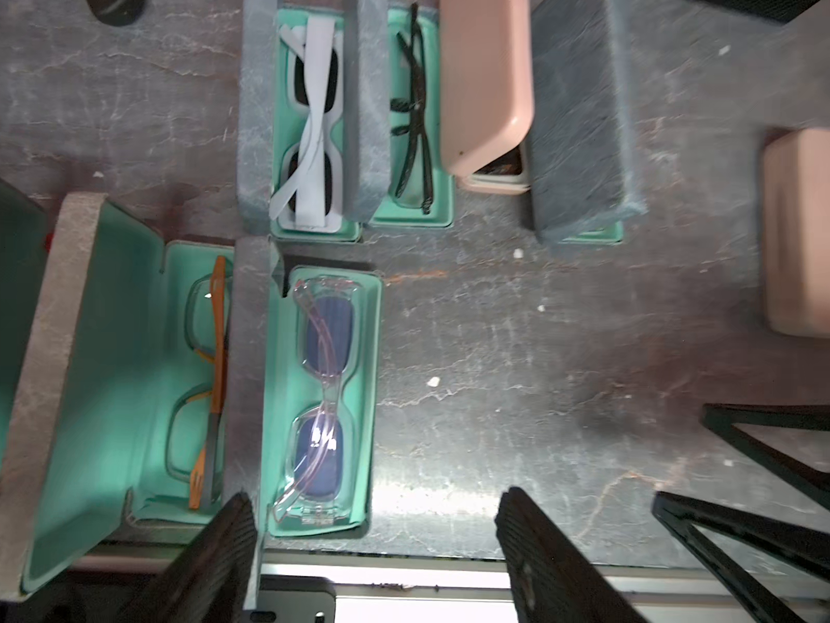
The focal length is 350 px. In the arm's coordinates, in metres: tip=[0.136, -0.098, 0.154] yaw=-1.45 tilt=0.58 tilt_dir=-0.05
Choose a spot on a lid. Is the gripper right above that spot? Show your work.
Lid: at (487, 87)
Where the gripper would land: (354, 410)
Offset right in the picture ≈ 0.078 m
Offset up in the picture ≈ 0.186 m
Picture right, in the arm's axes = (cos(yaw), sin(yaw)) = (cos(-1.45), sin(-1.45)) = (0.121, -0.993)
Picture up, in the arm's axes = (-sin(yaw), cos(yaw)) = (0.993, 0.121)
Move = offset right × picture right + offset up × picture up = 0.078 × (0.121, -0.993) + 0.186 × (0.993, 0.121) = (0.194, -0.055) m
New position = tip + move = (0.136, -0.098) + (0.194, -0.055) = (0.330, -0.153) m
Length of the move = √(0.194² + (-0.055)²) = 0.202 m
Lined up (within 0.02 m)? 0.202 ≥ 0.02, so no
